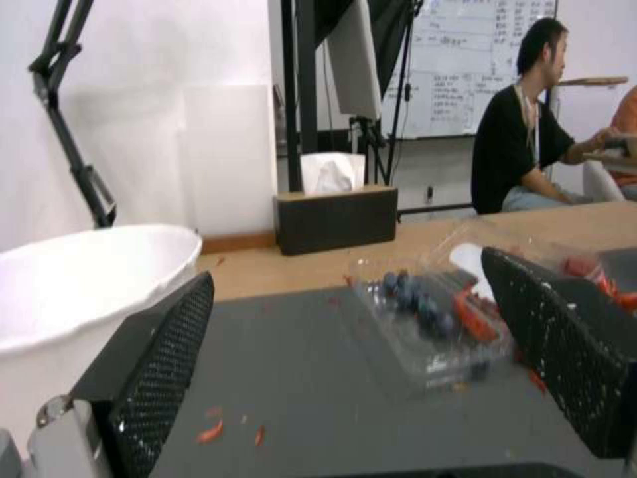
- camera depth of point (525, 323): 3.7 inches.
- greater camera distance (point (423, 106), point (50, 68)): Point (423, 106).
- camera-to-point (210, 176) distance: 23.5 inches.
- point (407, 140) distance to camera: 101.4 inches.
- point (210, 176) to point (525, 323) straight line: 22.7 inches.
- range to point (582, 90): 103.6 inches.
